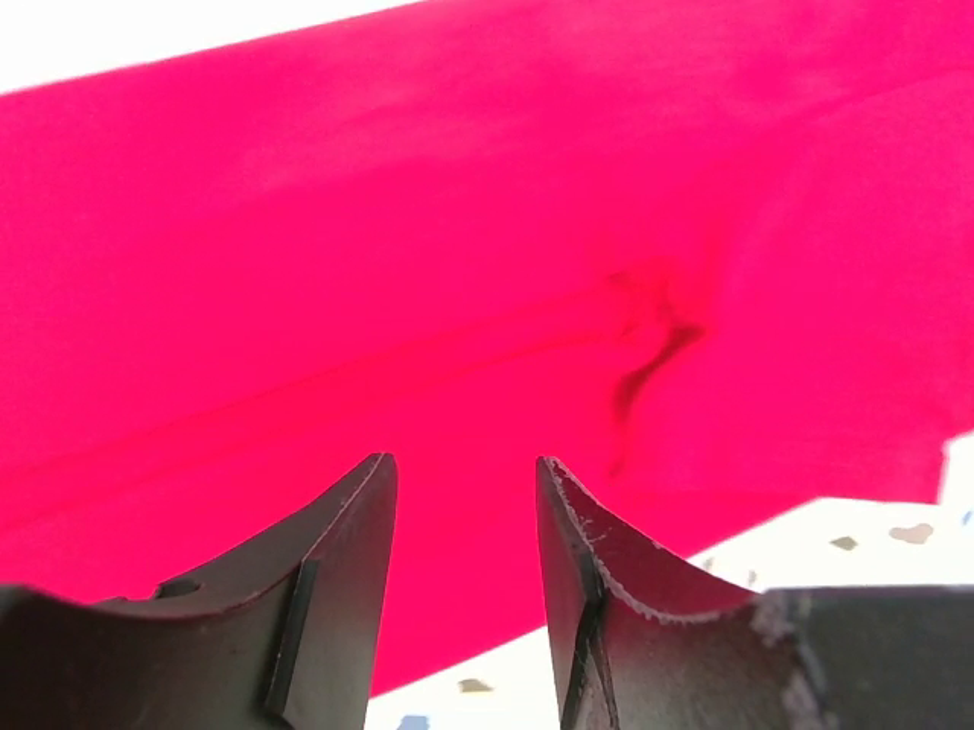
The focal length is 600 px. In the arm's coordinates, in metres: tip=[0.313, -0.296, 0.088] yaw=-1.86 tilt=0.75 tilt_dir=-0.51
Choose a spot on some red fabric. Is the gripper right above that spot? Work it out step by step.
Red fabric: at (647, 244)
Where the gripper would land: (432, 412)
Gap right in the image ~ 0.083 m
Gap up in the image ~ 0.063 m
Image right, in the arm's axes = (cos(yaw), sin(yaw)) = (cos(-1.86), sin(-1.86)) = (-0.285, -0.958)
Image up, in the arm's axes = (-sin(yaw), cos(yaw)) = (0.958, -0.285)
Move = gap right * image right + gap up * image up = 0.083 * (-0.285, -0.958) + 0.063 * (0.958, -0.285) = (0.037, -0.097) m
New position = tip + move = (0.313, -0.296) + (0.037, -0.097) = (0.350, -0.393) m
Distance to move = sqrt(0.037**2 + (-0.097)**2) = 0.104 m
Lined up (within 0.02 m)? 0.104 >= 0.02, so no
